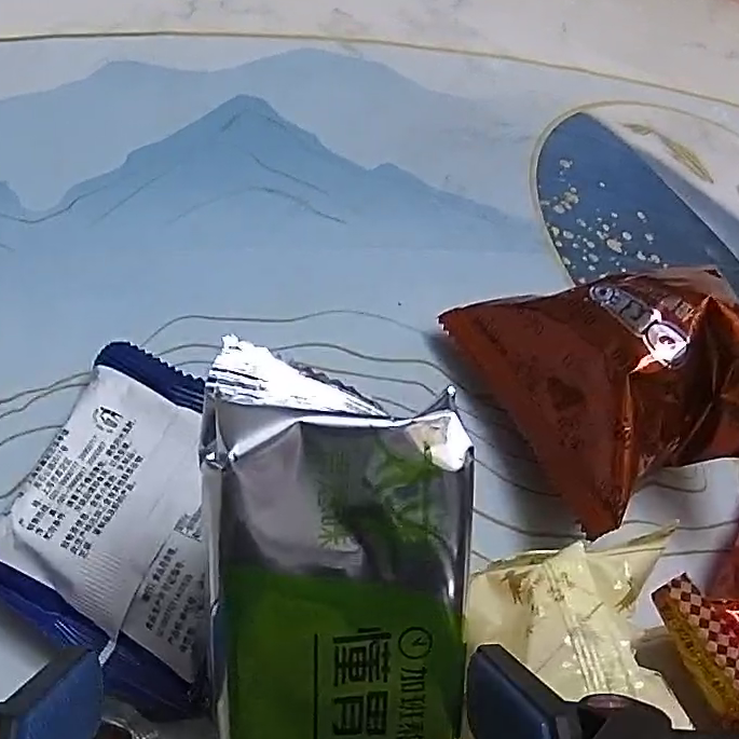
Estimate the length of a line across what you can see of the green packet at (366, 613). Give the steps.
Real size ≈ 4.2 cm
Opposite edges: (213, 613), (461, 613)
Size in pixels = 461 - 213 = 248 px
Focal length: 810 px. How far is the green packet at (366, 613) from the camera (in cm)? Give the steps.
Distance from the camera = focal length × real size / size in pixels = 810 × 4.2 / 248 = 13.7 cm
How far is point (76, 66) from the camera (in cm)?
30.1
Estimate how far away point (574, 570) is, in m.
0.168
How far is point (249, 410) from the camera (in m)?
0.128
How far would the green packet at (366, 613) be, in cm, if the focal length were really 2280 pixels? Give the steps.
Distance from the camera = focal length × real size / size in pixels = 2280 × 4.2 / 248 = 38.6 cm
